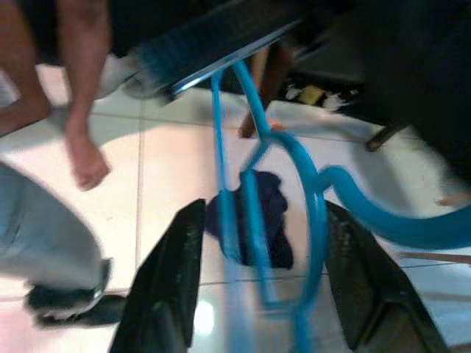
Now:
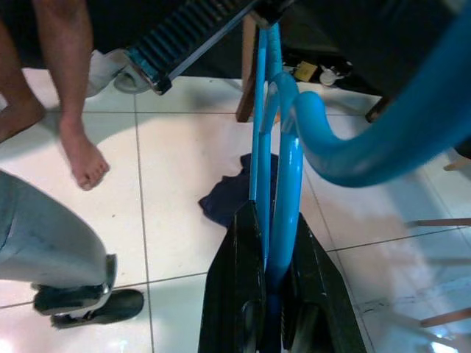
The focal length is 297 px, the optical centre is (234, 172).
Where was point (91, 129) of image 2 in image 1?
[97, 131]
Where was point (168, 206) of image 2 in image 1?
[164, 214]
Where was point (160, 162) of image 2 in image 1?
[160, 170]
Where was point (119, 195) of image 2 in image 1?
[117, 199]
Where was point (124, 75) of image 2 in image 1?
[134, 81]
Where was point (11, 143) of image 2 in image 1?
[15, 136]
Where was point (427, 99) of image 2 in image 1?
moved
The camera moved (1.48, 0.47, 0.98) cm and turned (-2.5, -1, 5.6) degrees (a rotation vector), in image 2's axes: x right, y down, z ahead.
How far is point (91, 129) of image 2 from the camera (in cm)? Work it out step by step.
Same point in image 1: (97, 131)
Lens distortion: small
With the camera's turn undone = (97, 131) rotated by (2.5, 1, -5.6) degrees = (98, 131)
Shift in x = 98 - 91 = 7 px, too small to triangulate
Depth by eye ≈ 87.2 cm
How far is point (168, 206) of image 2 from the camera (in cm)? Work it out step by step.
Same point in image 1: (164, 214)
Lens distortion: small
With the camera's turn undone = (164, 214) rotated by (2.5, 1, -5.6) degrees = (174, 207)
Shift in x = 174 - 168 = 6 px, too small to triangulate
Depth by eye ≈ 82.3 cm
